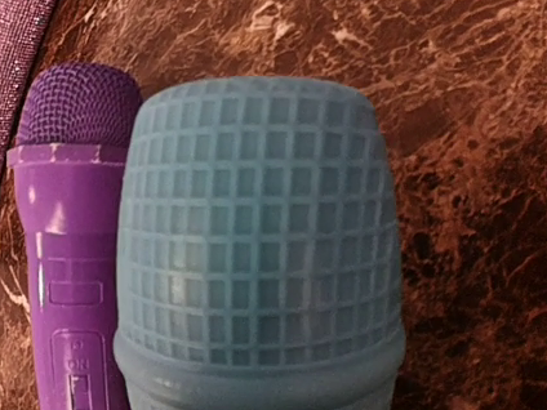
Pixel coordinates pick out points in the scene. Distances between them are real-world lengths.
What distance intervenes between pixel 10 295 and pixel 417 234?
254 mm

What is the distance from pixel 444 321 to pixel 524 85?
5.2 centimetres

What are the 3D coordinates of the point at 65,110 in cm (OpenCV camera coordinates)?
(-6.2, -2.8, 11.9)

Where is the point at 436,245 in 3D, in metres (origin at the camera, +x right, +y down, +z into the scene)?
(0.035, 0.009, 0.089)

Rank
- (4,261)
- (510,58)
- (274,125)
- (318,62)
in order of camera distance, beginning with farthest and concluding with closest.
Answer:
(4,261)
(318,62)
(510,58)
(274,125)

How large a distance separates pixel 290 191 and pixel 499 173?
52mm

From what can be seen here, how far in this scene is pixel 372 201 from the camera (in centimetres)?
5.9

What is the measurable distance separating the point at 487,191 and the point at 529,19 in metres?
0.039

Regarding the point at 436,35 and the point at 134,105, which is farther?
the point at 134,105

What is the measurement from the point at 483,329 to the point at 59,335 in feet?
0.391

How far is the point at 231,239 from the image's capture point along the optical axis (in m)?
0.054

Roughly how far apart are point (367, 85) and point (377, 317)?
2.49 inches

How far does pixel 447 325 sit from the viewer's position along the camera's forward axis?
86mm

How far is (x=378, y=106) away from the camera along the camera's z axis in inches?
3.98

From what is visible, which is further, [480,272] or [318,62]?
[318,62]

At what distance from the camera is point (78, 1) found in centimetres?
22.0

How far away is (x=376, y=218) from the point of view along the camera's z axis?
0.194 feet

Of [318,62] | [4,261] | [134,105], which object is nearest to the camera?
[318,62]

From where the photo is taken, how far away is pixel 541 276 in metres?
0.075

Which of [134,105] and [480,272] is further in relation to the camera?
[134,105]

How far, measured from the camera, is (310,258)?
55 millimetres

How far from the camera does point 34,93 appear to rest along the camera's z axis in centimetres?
12.4

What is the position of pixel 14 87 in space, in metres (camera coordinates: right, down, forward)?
(-0.162, -0.075, 0.239)
